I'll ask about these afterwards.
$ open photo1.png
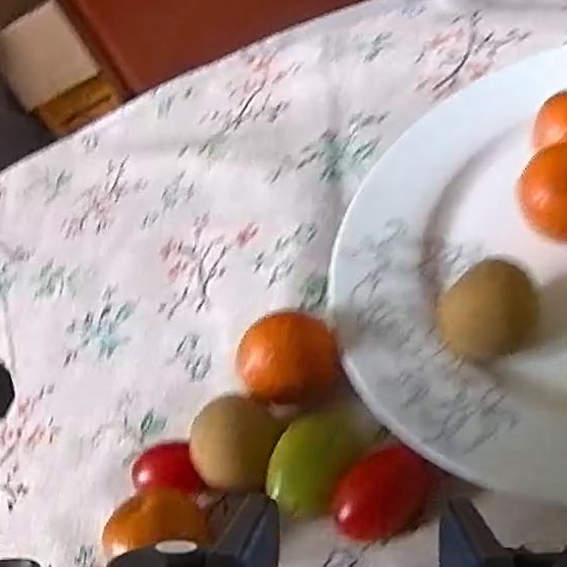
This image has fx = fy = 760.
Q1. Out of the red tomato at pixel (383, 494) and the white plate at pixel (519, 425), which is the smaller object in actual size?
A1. red tomato

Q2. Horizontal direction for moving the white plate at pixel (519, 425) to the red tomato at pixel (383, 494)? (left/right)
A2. left

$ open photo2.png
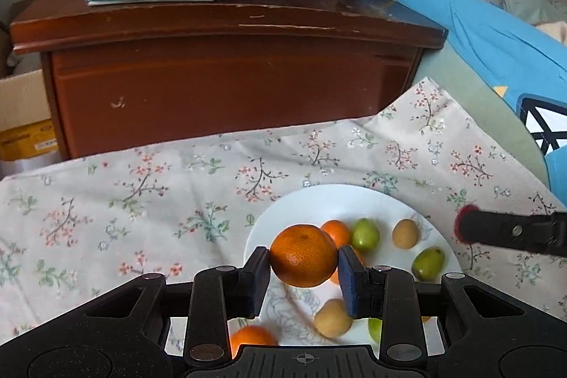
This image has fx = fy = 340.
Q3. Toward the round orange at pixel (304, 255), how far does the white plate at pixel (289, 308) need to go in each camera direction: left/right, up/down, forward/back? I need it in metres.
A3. right 0.013; up 0.069; back 0.103

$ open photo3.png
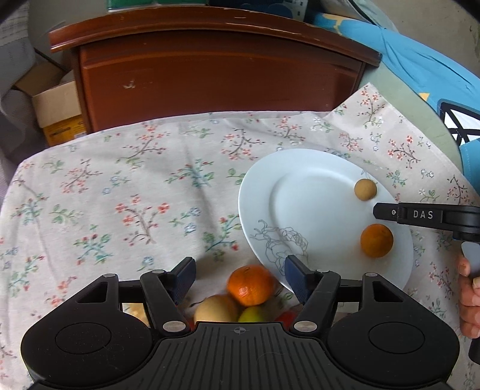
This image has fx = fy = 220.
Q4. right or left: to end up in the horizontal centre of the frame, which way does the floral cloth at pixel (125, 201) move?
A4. right

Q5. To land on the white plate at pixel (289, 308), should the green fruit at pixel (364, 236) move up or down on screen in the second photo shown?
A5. down

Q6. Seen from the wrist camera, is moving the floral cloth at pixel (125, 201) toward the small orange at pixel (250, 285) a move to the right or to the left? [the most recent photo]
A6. right

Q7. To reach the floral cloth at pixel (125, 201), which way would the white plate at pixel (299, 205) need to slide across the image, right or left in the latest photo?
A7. left

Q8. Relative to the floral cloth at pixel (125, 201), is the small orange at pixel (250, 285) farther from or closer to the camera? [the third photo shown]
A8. closer

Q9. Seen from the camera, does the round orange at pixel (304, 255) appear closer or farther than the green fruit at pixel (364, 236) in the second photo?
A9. closer

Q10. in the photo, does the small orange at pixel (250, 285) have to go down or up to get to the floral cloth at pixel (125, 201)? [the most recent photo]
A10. up

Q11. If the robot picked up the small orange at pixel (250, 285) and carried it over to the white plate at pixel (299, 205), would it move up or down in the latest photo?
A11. up

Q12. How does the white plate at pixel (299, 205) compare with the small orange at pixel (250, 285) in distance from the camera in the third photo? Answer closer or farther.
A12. farther

